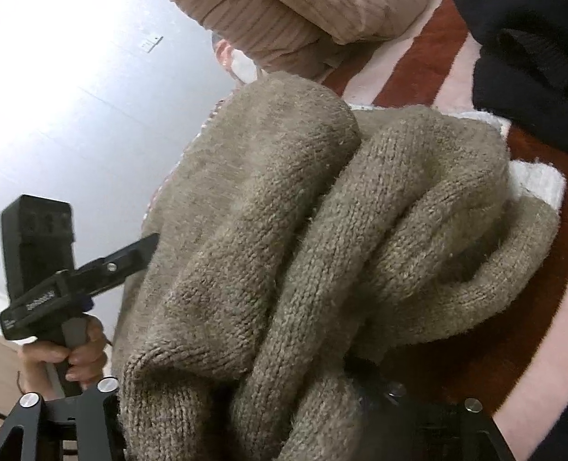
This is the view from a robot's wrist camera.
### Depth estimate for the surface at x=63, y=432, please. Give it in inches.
~2 inches

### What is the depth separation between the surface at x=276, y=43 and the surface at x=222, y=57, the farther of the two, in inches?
~12 inches

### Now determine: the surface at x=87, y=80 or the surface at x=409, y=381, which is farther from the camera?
The surface at x=87, y=80

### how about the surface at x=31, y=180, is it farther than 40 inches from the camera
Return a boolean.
True

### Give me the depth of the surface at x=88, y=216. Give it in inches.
~64 inches

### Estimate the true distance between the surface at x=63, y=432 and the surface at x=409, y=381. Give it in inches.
~6 inches

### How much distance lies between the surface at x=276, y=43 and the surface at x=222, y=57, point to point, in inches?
~15 inches

